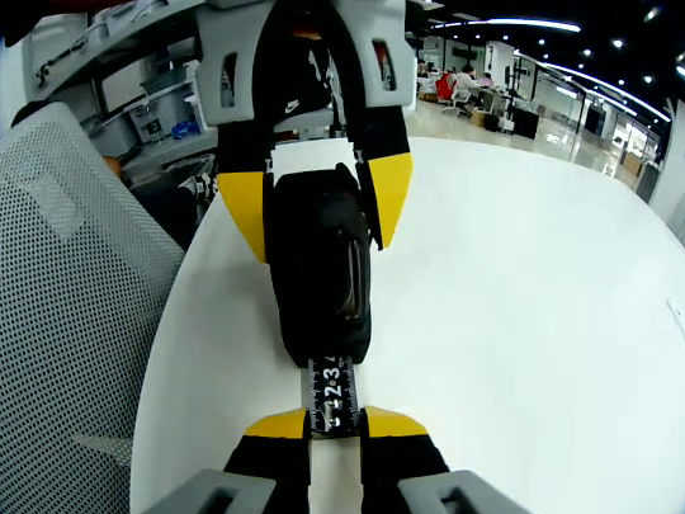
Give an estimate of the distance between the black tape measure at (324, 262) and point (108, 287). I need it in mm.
177
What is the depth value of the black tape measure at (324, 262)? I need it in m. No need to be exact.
0.11
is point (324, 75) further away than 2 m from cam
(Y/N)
N.
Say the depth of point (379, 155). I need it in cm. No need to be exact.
11
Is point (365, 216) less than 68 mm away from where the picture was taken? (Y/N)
N.
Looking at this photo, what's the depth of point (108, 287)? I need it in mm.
147
